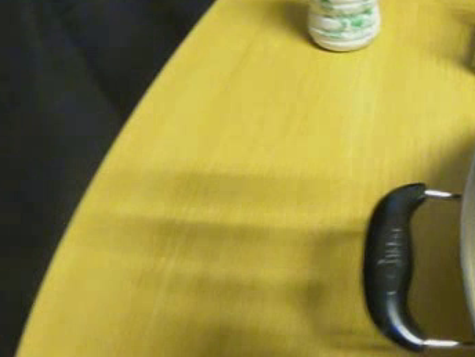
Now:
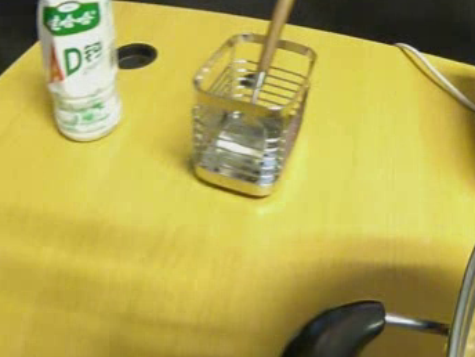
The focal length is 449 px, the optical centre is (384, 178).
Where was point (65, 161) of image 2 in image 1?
[333, 70]
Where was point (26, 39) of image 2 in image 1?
out of view
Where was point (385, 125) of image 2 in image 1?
out of view
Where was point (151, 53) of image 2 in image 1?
out of view
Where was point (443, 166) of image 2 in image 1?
out of view
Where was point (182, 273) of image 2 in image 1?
out of view
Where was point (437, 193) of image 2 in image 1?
out of view
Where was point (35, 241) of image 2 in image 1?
[327, 145]
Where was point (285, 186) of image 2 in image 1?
out of view
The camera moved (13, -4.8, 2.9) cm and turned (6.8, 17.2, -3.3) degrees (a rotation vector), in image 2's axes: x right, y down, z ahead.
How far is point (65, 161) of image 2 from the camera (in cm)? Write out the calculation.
Match in image 1: (333, 70)
Lens distortion: too large to triangulate
Depth by eye: about 31.1 cm
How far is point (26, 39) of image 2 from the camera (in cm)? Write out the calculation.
Match in image 1: out of view, so can't triangulate
Depth by eye: about 51.7 cm
